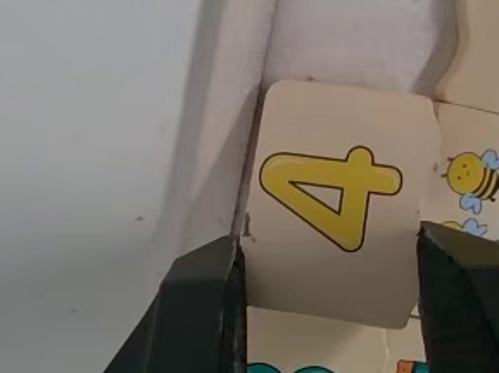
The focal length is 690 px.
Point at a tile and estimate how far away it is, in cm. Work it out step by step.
Location: (344, 154)
Edge pixels: (323, 314), (354, 88)
Size in the image = sqrt((354 - 323)^2 + (314 - 88)^2) = 228 px
Real size: about 3.4 cm
Distance from the camera = focal length * real size / size in the image = 690 * 3.4 / 228 = 10.3 cm
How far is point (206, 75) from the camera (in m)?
0.108
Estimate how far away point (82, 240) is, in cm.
11.3
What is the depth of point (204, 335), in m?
0.073
